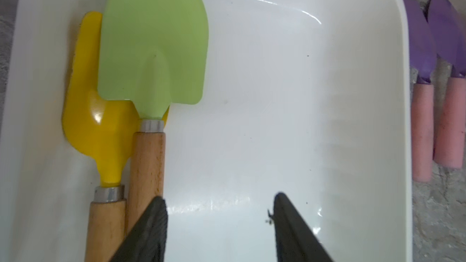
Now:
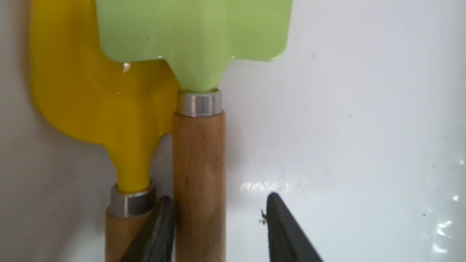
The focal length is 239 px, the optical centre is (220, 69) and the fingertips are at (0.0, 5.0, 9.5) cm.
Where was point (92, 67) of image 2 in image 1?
[94, 110]
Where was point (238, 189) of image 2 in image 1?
[176, 186]
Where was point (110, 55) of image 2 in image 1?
[102, 95]
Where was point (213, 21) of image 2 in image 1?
[161, 81]
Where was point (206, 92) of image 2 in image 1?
[154, 119]
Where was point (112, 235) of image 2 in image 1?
[94, 215]
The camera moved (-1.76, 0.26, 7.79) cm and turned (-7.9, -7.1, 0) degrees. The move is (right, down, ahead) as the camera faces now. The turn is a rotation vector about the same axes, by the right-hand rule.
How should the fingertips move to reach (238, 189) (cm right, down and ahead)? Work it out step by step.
Match in image 1: (176, 186)
Lens distortion: small
Corrected for the turn = (176, 186) rotated by (7.9, 7.1, 0) degrees = (208, 146)
Shift in y = 146 - 189 = -43 px
Pixels from centre = 146 - 69 = 77 px
Depth = (focal length × move down - pixels from centre × move ahead) / shift = (239 × 0.26 - 77 × 7.79) / (-43) = (62.14 - 599.83) / (-43) = -537.69 / (-43) = 12.5 cm
Right of the camera ≈ 1.0 cm
Down from the camera ≈ 5.9 cm
Offset = (right, down, depth) - fingertips = (1.0, 5.9, 12.5) - (0.0, 5.0, 9.5) = (1.0, 0.9, 3.0) cm
Between the fingers? no
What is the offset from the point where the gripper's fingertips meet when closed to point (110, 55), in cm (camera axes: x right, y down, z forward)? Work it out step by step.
Match in image 1: (102, 95)
Lens distortion: small
Corrected for the turn = (102, 95) rotated by (7.9, 7.1, 0) degrees = (137, 61)
Shift in x = 137 - 110 = 27 px
Pixels from centre = 137 - 220 = -83 px
Depth = (focal length × move right - pixels from centre × move ahead) / shift = (239 × (-1.76) - (-83) × 7.79) / 27 = (-420.64 - (-646.57)) / 27 = 225.93 / 27 = 8.4 cm
Right of the camera = (x - centre x) × depth / focal length = (110 - 220) × 8.4 / 239 = -3.9 cm
Down from the camera = (y - centre y) × depth / focal length = (55 - 69) × 8.4 / 239 = -0.5 cm
Offset = (right, down, depth) - fingertips = (-3.9, -0.5, 8.4) - (0.0, 5.0, 9.5) = (-3.9, -5.5, -1.1) cm
Between the fingers? no
